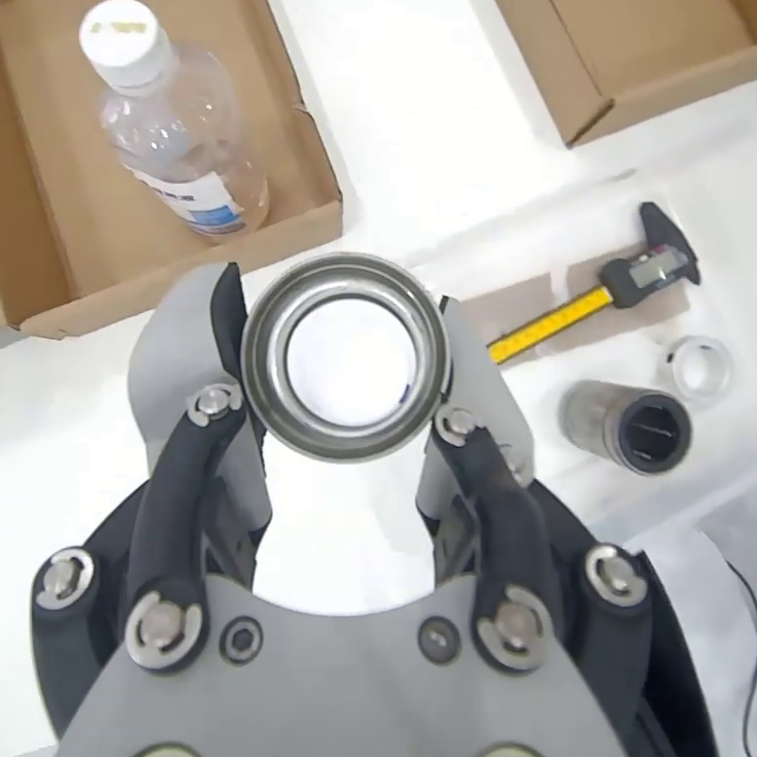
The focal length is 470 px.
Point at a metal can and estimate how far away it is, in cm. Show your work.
Location: (344, 345)
Endpoints: (346, 253), (346, 461)
Span in pixels = 461 - 253 = 208 px
True span ≈ 4.6 cm
Distance = focal length × true span / span in pixels = 470 × 4.6 / 208 = 10.4 cm
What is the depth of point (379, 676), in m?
0.06
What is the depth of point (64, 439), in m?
0.33
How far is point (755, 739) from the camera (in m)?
0.66
